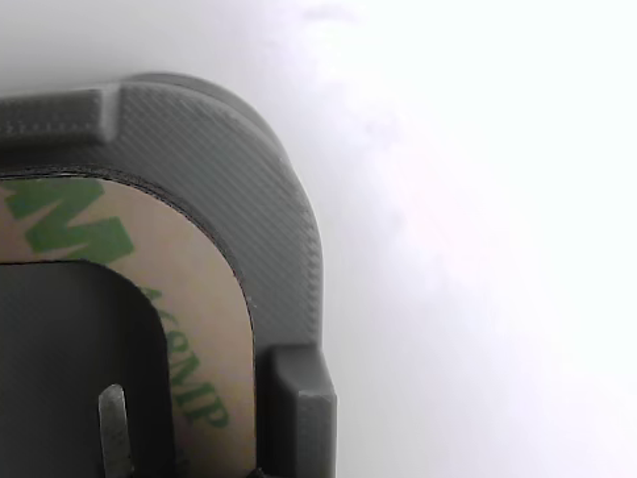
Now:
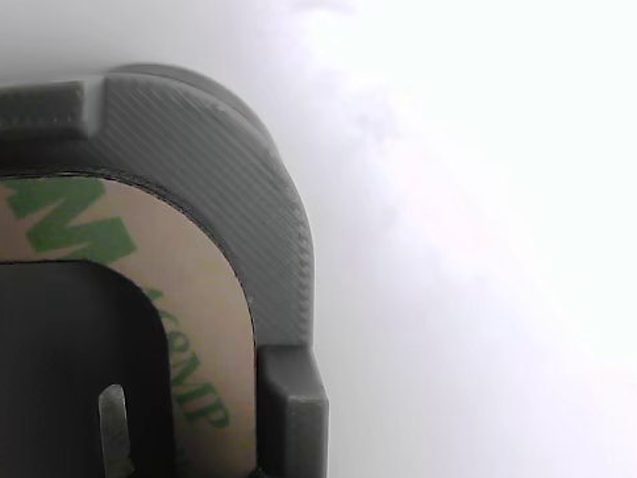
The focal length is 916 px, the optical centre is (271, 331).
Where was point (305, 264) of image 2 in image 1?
[315, 265]
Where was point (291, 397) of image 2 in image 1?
[301, 392]
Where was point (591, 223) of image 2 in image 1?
[593, 226]
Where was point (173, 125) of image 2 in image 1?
[186, 132]
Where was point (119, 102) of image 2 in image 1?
[134, 109]
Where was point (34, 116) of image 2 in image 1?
[53, 122]
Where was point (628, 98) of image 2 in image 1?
[628, 104]
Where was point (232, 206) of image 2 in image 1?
[243, 209]
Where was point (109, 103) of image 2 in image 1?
[125, 110]
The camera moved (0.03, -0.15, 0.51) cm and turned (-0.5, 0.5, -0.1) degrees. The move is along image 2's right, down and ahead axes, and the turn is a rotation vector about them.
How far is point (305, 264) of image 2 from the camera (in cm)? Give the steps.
Same point in image 1: (315, 265)
Lens distortion: small
Corrected for the turn = (315, 265) rotated by (0.5, -0.5, 0.1) degrees = (307, 257)
Disparity in y = 257 - 264 = -7 px, too small to triangulate
Depth by eye: about 14.4 cm
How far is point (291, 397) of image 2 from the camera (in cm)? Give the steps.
Same point in image 1: (301, 392)
Lens distortion: small
Corrected for the turn = (301, 392) rotated by (0.5, -0.5, 0.1) degrees = (293, 384)
Disparity in y = 384 - 397 = -13 px
Pixels from centre = 384 - 331 = 53 px
Depth = (focal length * move down - pixels from centre * move ahead) / disparity = (916 * (-0.15) - 53 * 0.51) / (-13) = (-137.4 - 27.03) / (-13) = -164.43 / (-13) = 12.6 cm
